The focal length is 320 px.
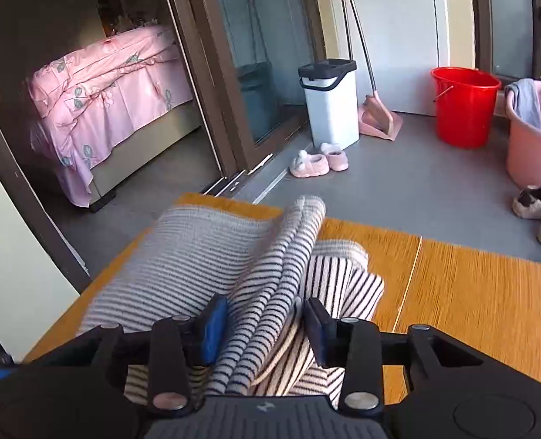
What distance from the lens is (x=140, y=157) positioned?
1.485 m

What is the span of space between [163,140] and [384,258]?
4.905 feet

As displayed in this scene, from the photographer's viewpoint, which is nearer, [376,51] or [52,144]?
[52,144]

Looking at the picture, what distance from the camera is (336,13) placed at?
1.456 meters

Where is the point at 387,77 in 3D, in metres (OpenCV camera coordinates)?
(0.626, -0.764, 1.536)

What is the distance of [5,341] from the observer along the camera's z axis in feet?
1.616

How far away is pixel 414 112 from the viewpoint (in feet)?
5.157

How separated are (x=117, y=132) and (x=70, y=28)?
7.719ft

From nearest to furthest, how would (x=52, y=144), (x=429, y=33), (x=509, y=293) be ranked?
(x=509, y=293), (x=52, y=144), (x=429, y=33)

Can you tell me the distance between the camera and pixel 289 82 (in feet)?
5.568

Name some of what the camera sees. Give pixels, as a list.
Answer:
- dustpan (380, 120)
- striped garment (192, 257)

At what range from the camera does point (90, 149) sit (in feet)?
3.879

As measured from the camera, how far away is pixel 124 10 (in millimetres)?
2796

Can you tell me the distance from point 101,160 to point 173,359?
141.4 cm

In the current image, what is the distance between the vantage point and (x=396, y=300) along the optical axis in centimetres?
26.0

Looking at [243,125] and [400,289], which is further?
[243,125]

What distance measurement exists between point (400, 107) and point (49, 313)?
177.5 centimetres

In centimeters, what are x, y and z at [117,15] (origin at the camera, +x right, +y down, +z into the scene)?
(-168.5, -228.6, 278.0)
